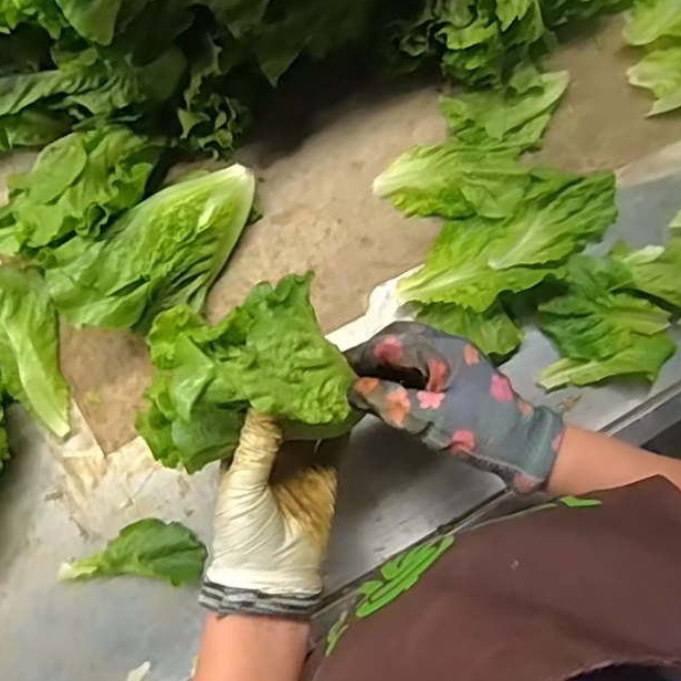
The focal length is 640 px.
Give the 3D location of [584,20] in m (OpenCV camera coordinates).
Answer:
(0.201, -0.265, 0.524)

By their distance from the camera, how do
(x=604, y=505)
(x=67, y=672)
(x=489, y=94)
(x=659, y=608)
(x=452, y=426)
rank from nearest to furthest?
(x=659, y=608) → (x=604, y=505) → (x=452, y=426) → (x=67, y=672) → (x=489, y=94)

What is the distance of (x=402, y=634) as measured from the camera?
233mm

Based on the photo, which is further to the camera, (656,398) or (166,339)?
(656,398)

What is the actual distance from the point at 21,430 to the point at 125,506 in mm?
99

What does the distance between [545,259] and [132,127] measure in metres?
0.328

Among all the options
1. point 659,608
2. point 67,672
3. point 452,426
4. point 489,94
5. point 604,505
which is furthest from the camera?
point 489,94

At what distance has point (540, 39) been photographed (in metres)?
0.497

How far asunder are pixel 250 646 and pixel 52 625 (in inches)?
7.83

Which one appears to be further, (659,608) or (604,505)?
(604,505)

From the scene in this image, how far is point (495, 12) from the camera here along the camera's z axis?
16.53 inches

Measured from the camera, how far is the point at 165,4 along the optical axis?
1.225ft

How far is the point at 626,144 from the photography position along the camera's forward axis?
0.530 m

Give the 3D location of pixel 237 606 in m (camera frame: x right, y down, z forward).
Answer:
(-0.056, 0.145, 0.349)

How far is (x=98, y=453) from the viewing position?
0.482m

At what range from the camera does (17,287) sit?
487mm

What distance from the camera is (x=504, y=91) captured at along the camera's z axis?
501 millimetres

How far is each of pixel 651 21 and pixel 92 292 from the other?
1.655 feet

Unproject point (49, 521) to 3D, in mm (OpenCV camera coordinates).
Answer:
(-217, 134, 476)

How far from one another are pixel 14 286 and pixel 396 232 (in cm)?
29.7

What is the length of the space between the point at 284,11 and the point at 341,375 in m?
0.256

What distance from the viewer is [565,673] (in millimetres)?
180

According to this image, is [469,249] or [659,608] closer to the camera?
[659,608]
